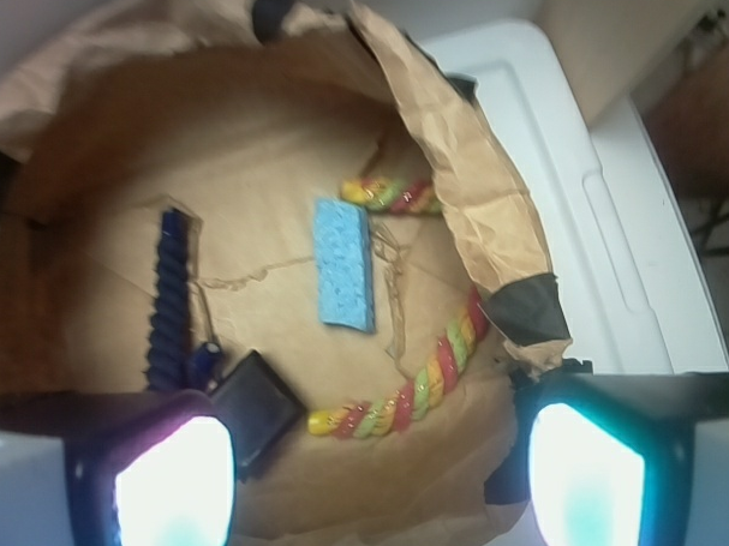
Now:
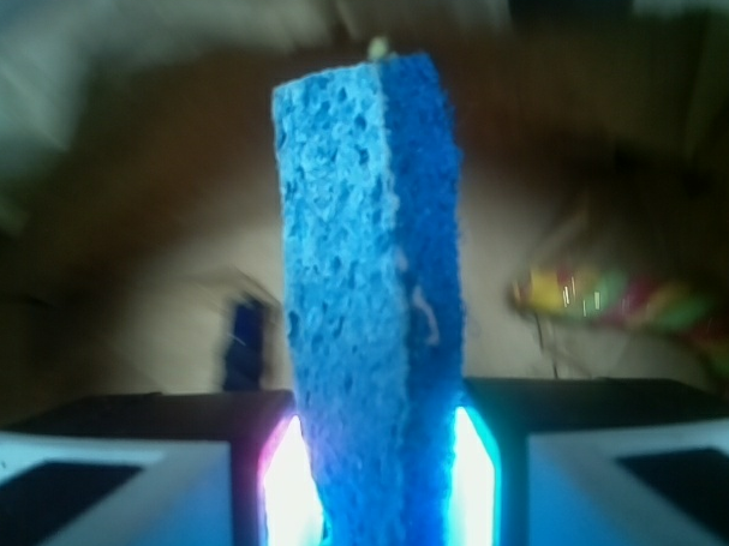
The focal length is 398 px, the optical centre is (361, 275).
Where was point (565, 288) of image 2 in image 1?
[369, 191]
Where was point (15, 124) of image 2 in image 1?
[27, 103]
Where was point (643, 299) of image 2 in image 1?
[417, 193]
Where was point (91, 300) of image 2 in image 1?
[69, 225]
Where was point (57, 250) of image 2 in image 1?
[47, 184]
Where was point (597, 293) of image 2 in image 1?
[386, 191]
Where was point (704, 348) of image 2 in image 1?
hidden
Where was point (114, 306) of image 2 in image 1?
[85, 228]
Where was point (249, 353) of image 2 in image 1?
[175, 244]
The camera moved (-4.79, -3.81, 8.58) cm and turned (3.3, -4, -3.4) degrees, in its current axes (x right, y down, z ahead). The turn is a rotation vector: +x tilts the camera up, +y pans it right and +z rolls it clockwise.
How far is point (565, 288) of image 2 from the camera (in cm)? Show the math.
Match in image 1: (369, 191)
Lens distortion: small
With the camera's turn undone = (369, 191) rotated by (-3.3, 4, 3.4) degrees = (401, 216)
Disparity in x = 401 - 565 = -164 px
Pixels from centre = 401 - 361 = 40 px
Depth = (focal length × move right - pixels from centre × move ahead) / disparity = (398 × (-4.79) - 40 × 8.58) / (-164) = (-1906.42 - 343.2) / (-164) = -2249.62 / (-164) = 13.7 cm
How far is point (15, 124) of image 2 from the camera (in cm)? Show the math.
Match in image 1: (27, 103)
Lens distortion: too large to triangulate
Depth by eye ≈ 8.4 cm
